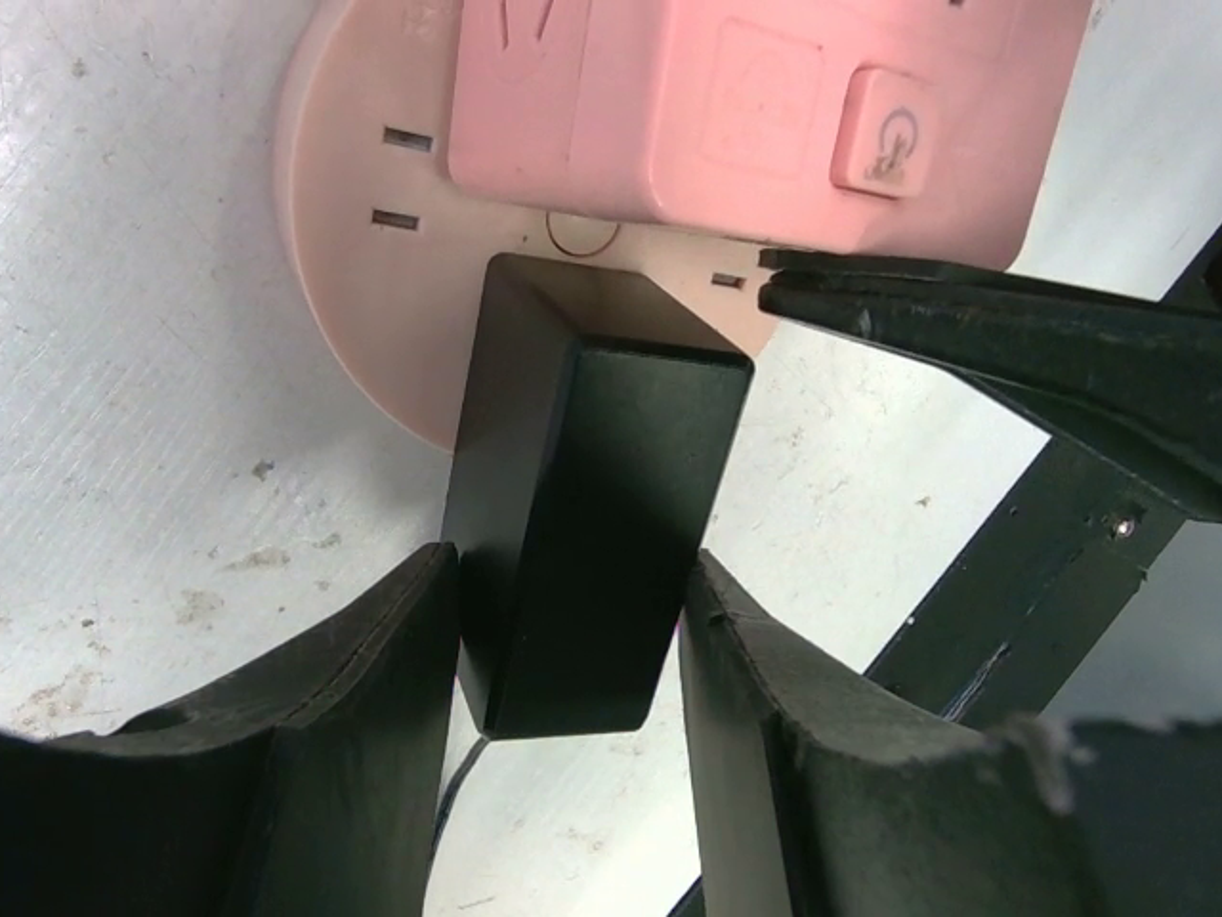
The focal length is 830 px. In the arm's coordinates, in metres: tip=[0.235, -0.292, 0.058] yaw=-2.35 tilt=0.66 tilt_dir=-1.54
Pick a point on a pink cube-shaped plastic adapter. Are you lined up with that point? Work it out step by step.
Pink cube-shaped plastic adapter: at (833, 125)
Spot straight below the gripper: (566, 562)
Offset right in the image ≈ 0.009 m
Offset up in the image ≈ 0.075 m
Image right, in the arm's axes = (cos(yaw), sin(yaw)) = (cos(-2.35), sin(-2.35)) = (-0.703, -0.711)
Image up, in the arm's axes = (-sin(yaw), cos(yaw)) = (0.711, -0.703)
Move = offset right × image right + offset up × image up = 0.009 × (-0.703, -0.711) + 0.075 × (0.711, -0.703) = (0.047, -0.059) m
New position = tip + move = (0.235, -0.292) + (0.047, -0.059) = (0.282, -0.351) m
Length of the move = √(0.047² + (-0.059)²) = 0.075 m
Lined up (within 0.02 m)? 0.075 ≥ 0.02, so no
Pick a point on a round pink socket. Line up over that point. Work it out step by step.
Round pink socket: at (394, 239)
Spot straight below the gripper: (566, 562)
Offset right in the image ≈ -0.022 m
Offset up in the image ≈ 0.057 m
Image right, in the arm's axes = (cos(yaw), sin(yaw)) = (cos(-2.35), sin(-2.35)) = (-0.703, -0.711)
Image up, in the arm's axes = (-sin(yaw), cos(yaw)) = (0.711, -0.703)
Move = offset right × image right + offset up × image up = -0.022 × (-0.703, -0.711) + 0.057 × (0.711, -0.703) = (0.056, -0.024) m
New position = tip + move = (0.235, -0.292) + (0.056, -0.024) = (0.291, -0.316) m
Length of the move = √(0.056² + (-0.024)²) = 0.061 m
Lined up before moving (within 0.02 m)? 0.061 ≥ 0.02, so no
